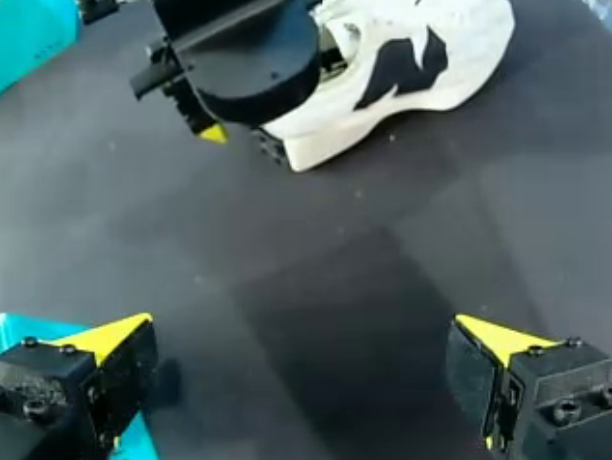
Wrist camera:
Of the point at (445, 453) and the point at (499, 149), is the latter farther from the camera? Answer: Yes
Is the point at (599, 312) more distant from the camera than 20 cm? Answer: Yes
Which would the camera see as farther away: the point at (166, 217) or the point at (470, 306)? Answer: The point at (166, 217)
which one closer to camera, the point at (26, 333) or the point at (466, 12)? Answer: The point at (26, 333)
